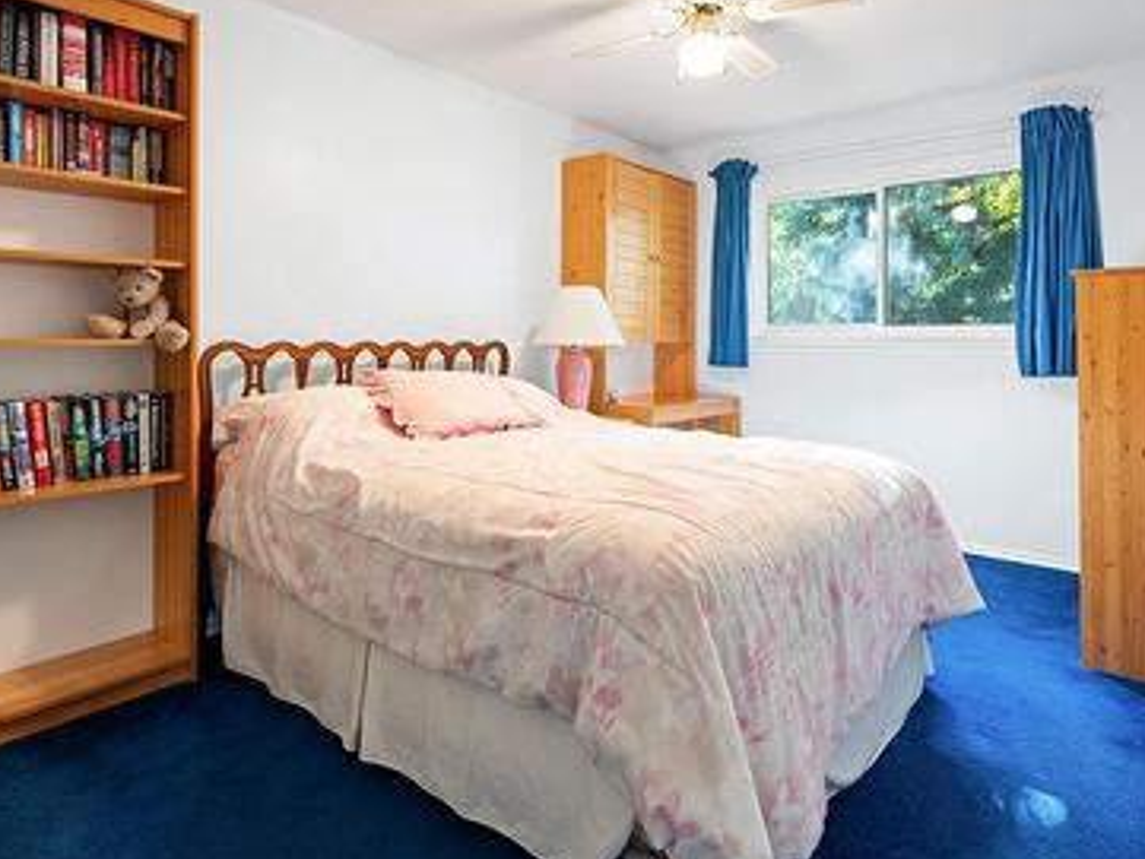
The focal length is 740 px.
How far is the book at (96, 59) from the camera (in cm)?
231.4
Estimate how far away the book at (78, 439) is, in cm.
229.3
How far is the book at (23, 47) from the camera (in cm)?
217.2
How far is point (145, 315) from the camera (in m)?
2.40
